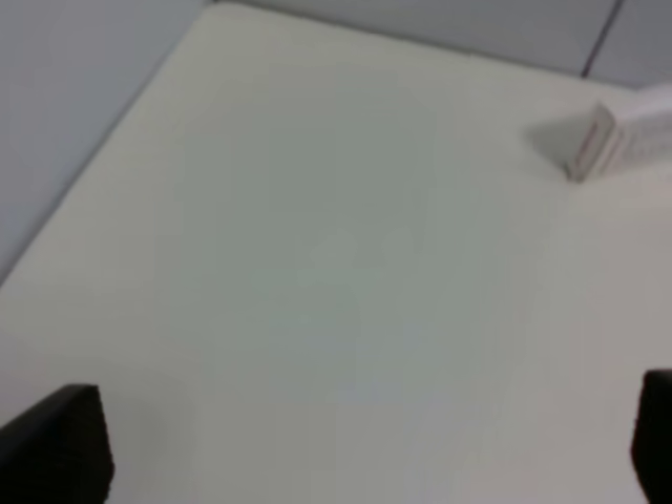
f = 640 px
Operator: Of the white box at [625, 142] and pixel [366, 64], is the latter farther from the camera? Reply YES or NO.
Robot: YES
Operator: Camera-to-pixel [164, 169] range?
Robot: Approximately 52 cm.
Operator: In this picture, how far from the camera is pixel [291, 66]?
Robot: About 62 cm from the camera.
Operator: Find the distance between pixel [105, 100] and the camera.
Robot: About 53 cm from the camera.
